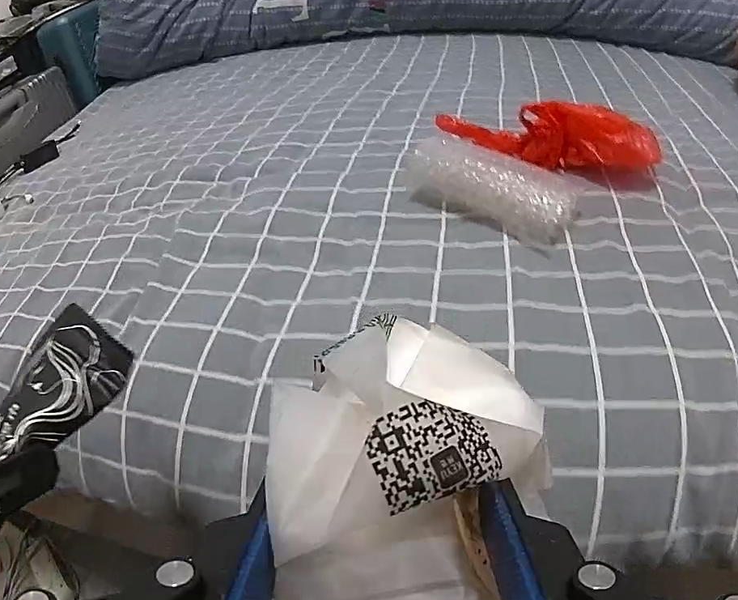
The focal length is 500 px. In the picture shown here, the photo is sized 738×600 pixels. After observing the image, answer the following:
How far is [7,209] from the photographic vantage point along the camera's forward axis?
619 millimetres

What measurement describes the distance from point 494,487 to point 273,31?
1.11 m

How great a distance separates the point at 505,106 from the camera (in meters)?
0.59

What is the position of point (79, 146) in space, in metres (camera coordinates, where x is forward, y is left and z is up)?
(0.772, 0.525, 0.294)

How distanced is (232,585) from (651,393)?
0.818ft

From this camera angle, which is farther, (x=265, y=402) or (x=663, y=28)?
(x=663, y=28)

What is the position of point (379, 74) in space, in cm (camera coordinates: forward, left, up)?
(75.5, -1.5, 36.7)

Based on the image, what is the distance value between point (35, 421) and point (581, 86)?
0.76 m

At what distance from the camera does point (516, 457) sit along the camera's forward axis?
0.09 m

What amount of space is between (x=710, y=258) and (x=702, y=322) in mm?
88

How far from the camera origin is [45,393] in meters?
0.16

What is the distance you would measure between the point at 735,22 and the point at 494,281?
0.93m

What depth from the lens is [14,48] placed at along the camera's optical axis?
0.88 m

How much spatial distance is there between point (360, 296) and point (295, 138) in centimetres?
31.0

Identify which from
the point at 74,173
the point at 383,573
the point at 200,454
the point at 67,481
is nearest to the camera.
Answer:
the point at 383,573

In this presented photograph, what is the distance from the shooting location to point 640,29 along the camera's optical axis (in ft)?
2.55

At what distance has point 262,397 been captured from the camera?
0.29 meters

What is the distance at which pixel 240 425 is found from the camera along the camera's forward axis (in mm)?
283

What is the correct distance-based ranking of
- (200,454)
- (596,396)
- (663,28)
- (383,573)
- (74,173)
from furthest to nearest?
1. (663,28)
2. (74,173)
3. (200,454)
4. (596,396)
5. (383,573)

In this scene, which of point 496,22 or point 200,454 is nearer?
point 200,454

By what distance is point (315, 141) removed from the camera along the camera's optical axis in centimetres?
55.8

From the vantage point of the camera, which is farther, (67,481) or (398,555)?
(67,481)

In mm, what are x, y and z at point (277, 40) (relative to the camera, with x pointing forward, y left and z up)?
(993, 204, 582)
